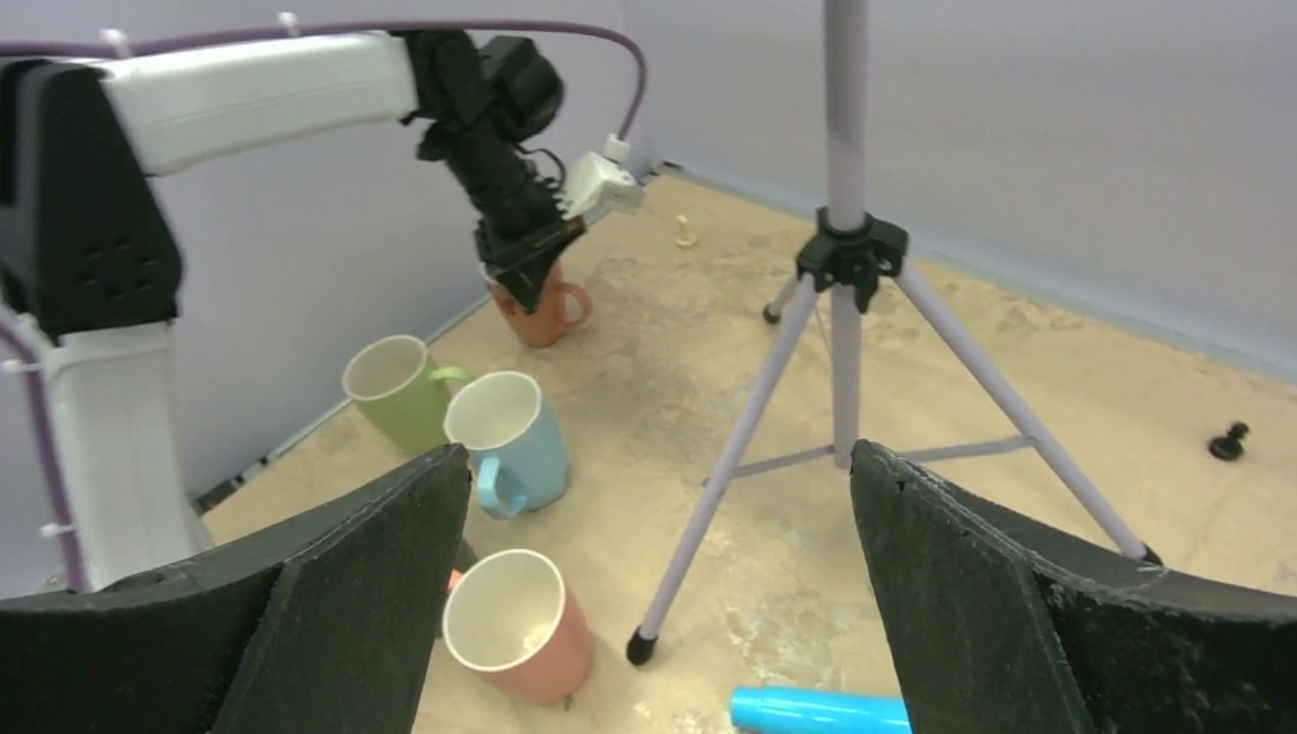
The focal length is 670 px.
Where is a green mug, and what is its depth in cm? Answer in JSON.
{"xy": [412, 409], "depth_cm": 61.1}
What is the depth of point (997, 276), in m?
0.68
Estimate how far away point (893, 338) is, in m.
0.65
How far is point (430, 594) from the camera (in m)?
0.12
